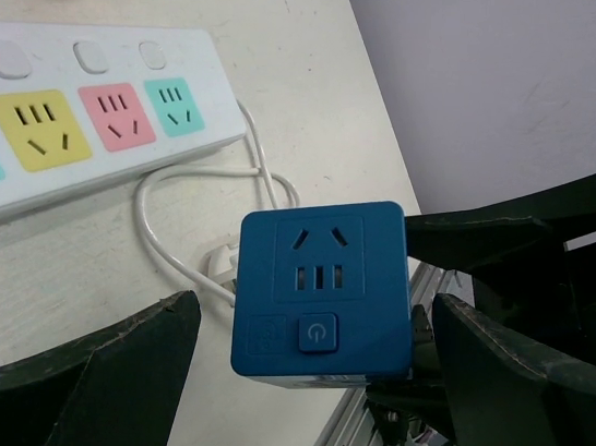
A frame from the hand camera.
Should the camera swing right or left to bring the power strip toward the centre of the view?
left
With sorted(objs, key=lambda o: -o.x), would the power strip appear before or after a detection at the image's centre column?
after
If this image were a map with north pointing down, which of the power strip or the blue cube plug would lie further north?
the blue cube plug
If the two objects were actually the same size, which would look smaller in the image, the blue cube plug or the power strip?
the power strip
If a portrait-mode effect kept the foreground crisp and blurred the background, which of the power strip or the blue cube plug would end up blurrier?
the power strip
